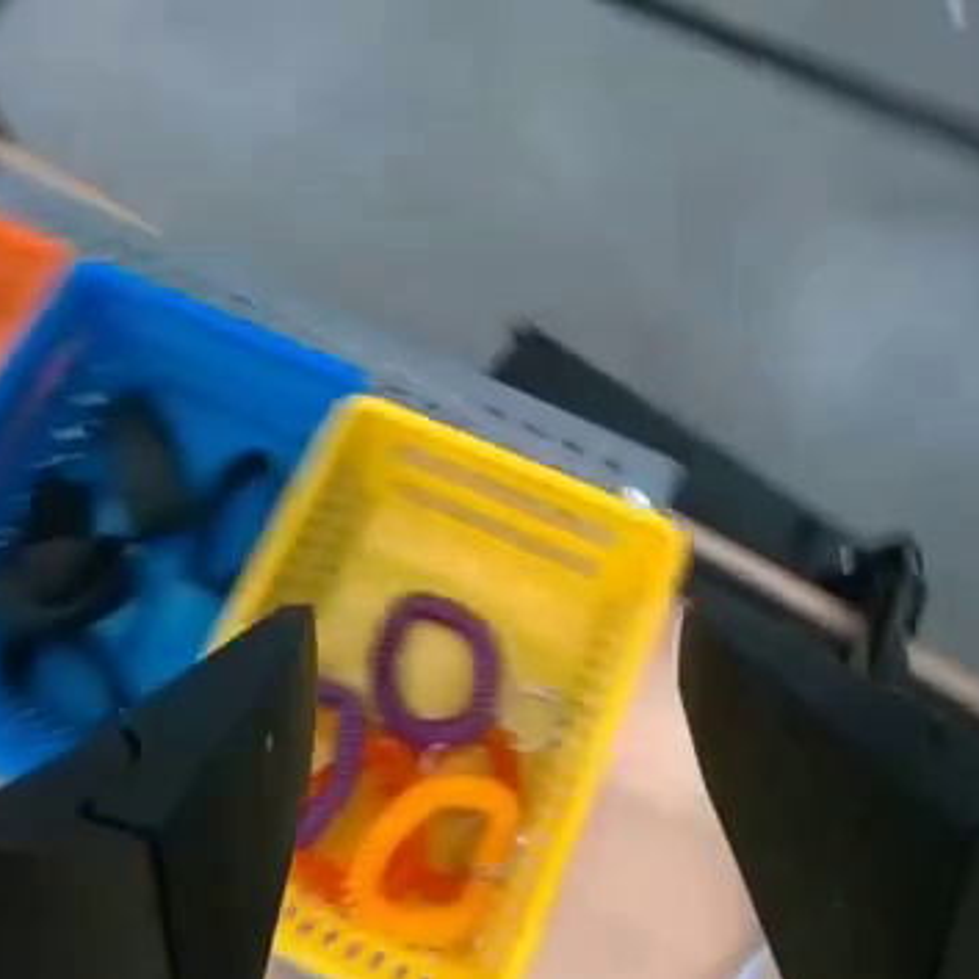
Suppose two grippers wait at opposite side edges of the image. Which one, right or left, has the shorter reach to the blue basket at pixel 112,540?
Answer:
Left.
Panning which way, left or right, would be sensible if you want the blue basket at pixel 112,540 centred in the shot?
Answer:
Left.
